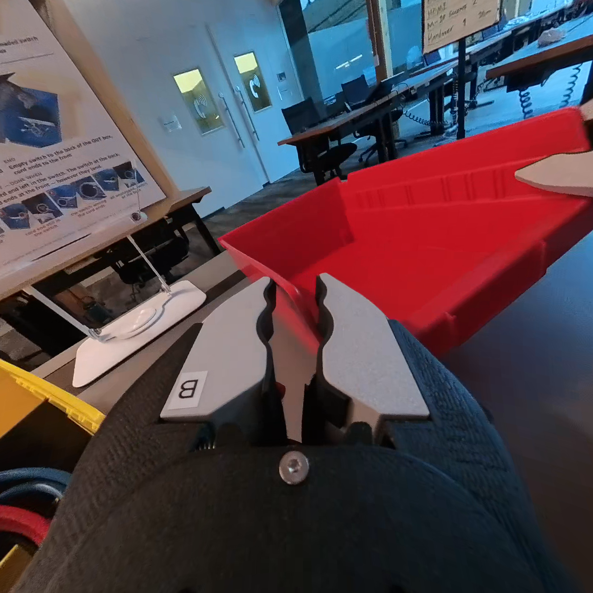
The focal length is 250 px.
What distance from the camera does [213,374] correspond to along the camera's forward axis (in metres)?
0.073

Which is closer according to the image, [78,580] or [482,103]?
[78,580]

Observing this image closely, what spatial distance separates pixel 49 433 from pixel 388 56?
515.1 centimetres

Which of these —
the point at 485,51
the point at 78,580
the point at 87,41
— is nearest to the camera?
the point at 78,580

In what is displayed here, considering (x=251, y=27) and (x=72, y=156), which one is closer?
(x=72, y=156)

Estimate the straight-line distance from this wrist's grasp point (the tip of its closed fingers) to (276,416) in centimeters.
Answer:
13.2

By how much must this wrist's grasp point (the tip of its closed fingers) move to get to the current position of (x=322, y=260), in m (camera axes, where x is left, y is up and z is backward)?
(-0.041, 0.047, -0.243)

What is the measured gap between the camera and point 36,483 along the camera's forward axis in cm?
17.4

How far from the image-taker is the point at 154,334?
0.398m

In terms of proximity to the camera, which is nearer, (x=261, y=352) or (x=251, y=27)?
(x=261, y=352)

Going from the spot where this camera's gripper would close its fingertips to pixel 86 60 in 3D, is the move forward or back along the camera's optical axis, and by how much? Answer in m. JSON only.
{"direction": "forward", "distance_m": 0.196}

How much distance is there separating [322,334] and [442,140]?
4.124m

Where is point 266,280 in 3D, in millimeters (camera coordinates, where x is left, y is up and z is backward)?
(15, 7, -119)

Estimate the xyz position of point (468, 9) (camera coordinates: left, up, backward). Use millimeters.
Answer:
(-623, 1037, -900)

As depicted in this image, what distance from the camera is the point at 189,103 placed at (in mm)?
3872

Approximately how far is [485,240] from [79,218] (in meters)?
0.486

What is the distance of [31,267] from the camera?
1.044 ft

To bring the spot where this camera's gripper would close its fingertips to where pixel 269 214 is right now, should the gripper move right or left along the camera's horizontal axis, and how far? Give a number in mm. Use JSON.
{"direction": "left", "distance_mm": 36}

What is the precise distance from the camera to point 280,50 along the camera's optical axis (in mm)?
4480

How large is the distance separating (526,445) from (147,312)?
1.714ft

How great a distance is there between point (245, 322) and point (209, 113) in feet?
16.969

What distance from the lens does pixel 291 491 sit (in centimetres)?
4.6

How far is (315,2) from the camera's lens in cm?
408.4

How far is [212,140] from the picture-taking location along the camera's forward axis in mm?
4208

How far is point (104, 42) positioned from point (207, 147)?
1570 millimetres

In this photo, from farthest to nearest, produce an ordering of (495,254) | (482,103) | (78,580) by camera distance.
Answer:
(482,103), (495,254), (78,580)

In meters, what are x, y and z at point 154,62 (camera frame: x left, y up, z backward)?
(1.998, 3.282, -3.495)
